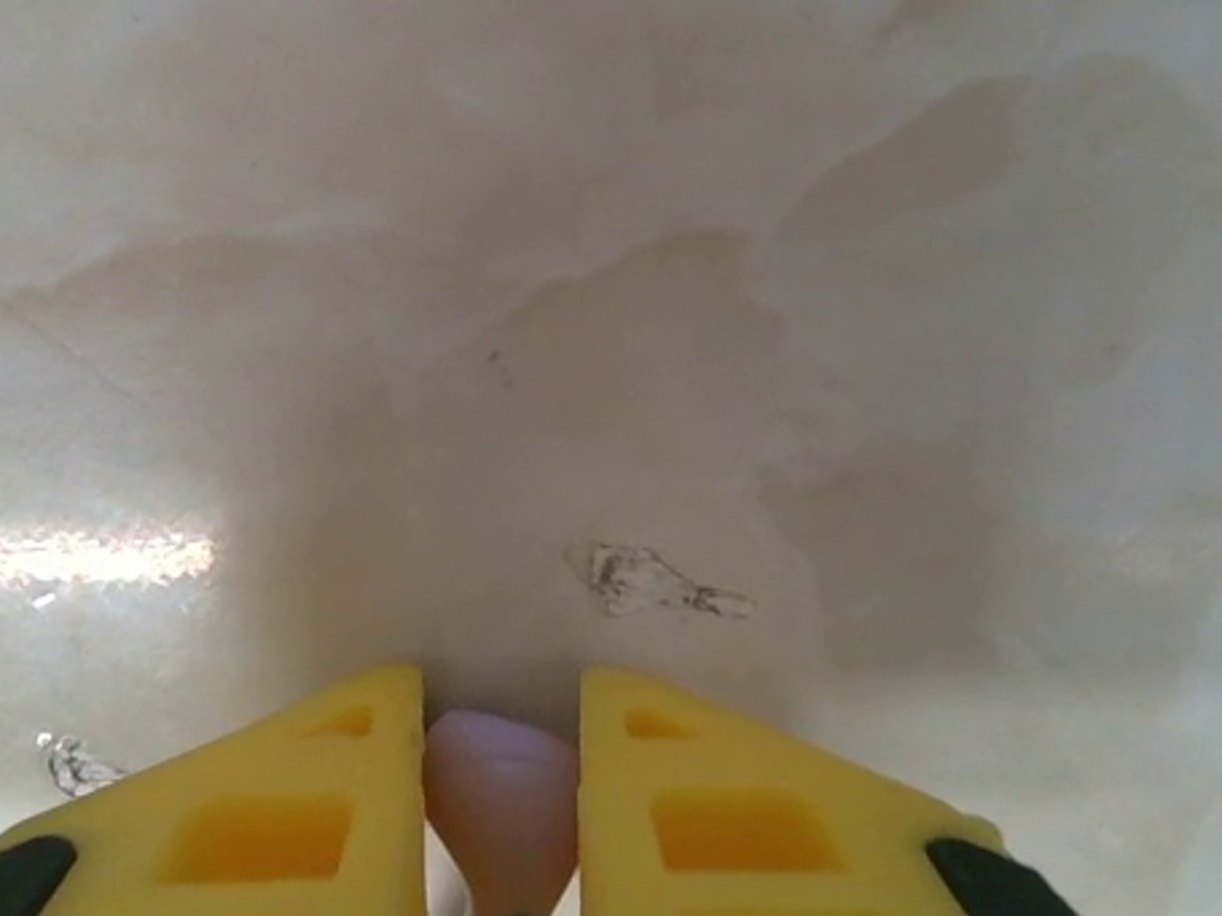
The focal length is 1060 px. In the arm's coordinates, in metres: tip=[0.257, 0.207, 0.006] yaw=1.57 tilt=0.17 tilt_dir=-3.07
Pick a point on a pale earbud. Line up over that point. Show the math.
Pale earbud: pixel (498, 812)
Spot straight below the gripper: (504, 724)
Offset right in the image ≈ -0.001 m
Offset up in the image ≈ -0.005 m
Image right, in the arm's axes = (cos(yaw), sin(yaw)) = (cos(1.57), sin(1.57)) = (0.001, 1.000)
Image up, in the arm's axes = (-sin(yaw), cos(yaw)) = (-1.000, 0.001)
Move = offset right × image right + offset up × image up = -0.001 × (0.001, 1.000) + (-0.005) × (-1.000, 0.001) = (0.005, -0.001) m
New position = tip + move = (0.257, 0.207) + (0.005, -0.001) = (0.262, 0.206) m
Distance to move = √(0.005² + (-0.001)²) = 0.005 m
Lined up to begin with (within 0.02 m)? 0.005 < 0.02, so yes
